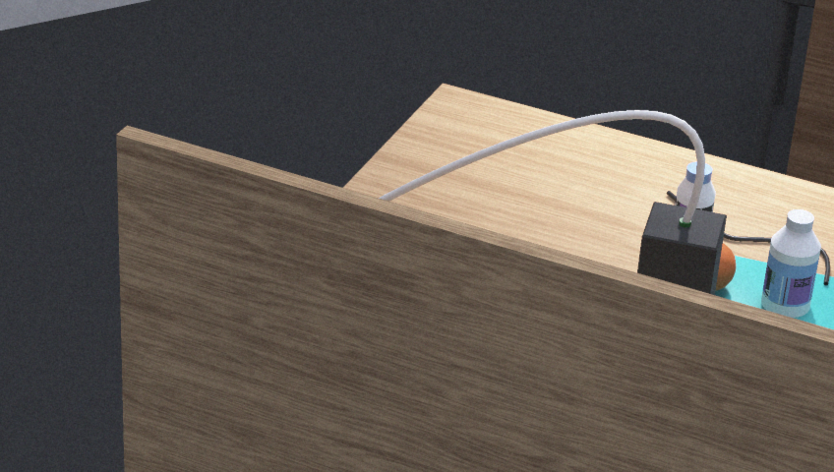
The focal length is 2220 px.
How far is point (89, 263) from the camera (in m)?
4.145
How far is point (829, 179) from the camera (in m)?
4.286
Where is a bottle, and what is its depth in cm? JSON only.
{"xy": [792, 266], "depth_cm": 250.4}
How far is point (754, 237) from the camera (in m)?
2.670
